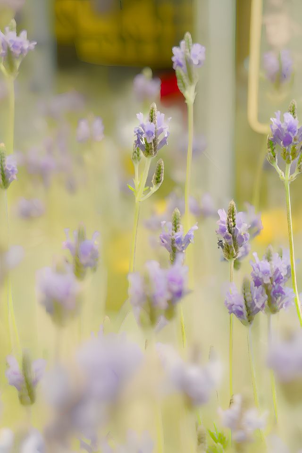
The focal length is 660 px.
<question>distance the tall flower stalk at (188,88) and the blurred purple flower at (157,291)</question>
<answer>203 millimeters</answer>
<question>Estimate the distance from the camera to the lavender flower at (108,364).</question>
<answer>300 millimeters</answer>
<question>What's the camera's distance to the slender green stalk at (230,333)?</question>
<answer>496 millimeters</answer>
<question>What depth would a depth sensor at the camera report for the tall flower stalk at (188,88)?</question>
<answer>510 millimeters</answer>
<question>Is the point at (60,282) further away from the camera than the point at (5,39)?</question>
<answer>no</answer>
<question>The blurred purple flower at (157,291) — depth?</question>
<answer>367 millimeters</answer>
<question>Which one's further back, the point at (58,384) or the purple flower bud at (58,292)?</question>
<answer>the purple flower bud at (58,292)</answer>
<question>How far from the camera would you say the point at (219,327) is?</question>
<answer>726 millimeters</answer>
